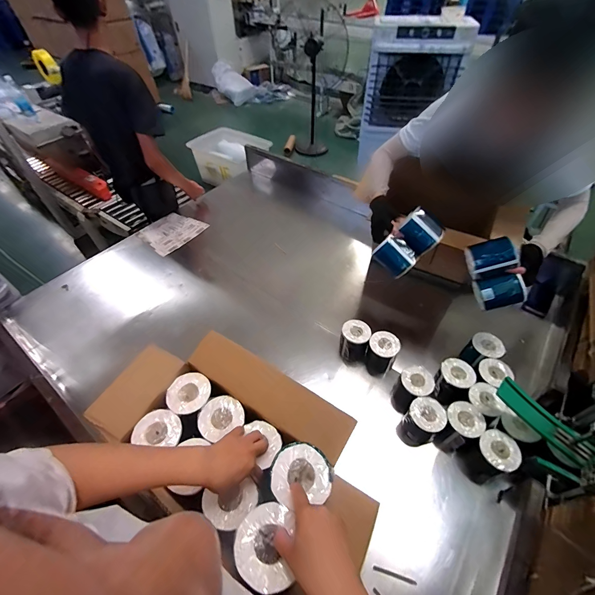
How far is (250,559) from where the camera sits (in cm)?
39.5

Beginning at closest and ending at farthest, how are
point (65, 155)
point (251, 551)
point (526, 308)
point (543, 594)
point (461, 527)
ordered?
point (251, 551)
point (543, 594)
point (461, 527)
point (526, 308)
point (65, 155)

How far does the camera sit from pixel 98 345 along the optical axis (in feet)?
3.753

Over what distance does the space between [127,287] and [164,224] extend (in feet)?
1.417

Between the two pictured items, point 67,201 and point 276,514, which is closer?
point 276,514

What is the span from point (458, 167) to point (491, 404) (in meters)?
0.742

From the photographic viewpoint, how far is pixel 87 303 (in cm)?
120.5

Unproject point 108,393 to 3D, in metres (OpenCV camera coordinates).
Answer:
(-0.429, 0.217, 0.692)

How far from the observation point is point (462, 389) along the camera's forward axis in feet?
2.865

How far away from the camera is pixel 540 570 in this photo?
1.897 feet

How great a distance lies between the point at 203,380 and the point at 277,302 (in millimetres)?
788

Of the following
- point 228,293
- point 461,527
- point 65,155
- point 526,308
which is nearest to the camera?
point 461,527

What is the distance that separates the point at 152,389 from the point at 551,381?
1045 millimetres

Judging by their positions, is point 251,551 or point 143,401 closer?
point 251,551

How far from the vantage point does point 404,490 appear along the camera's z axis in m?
0.867

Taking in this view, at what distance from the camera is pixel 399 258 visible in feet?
2.855

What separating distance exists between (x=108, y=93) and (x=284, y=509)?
1.533m

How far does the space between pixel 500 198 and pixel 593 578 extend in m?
0.885

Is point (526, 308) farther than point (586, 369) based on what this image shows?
Yes

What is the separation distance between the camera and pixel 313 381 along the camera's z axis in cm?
101.6

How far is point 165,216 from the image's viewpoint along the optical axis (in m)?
1.604

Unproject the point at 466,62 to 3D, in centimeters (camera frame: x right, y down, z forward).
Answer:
(106.7, -148.8, 192.7)

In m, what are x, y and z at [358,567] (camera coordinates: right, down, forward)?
(0.099, 0.438, 0.494)
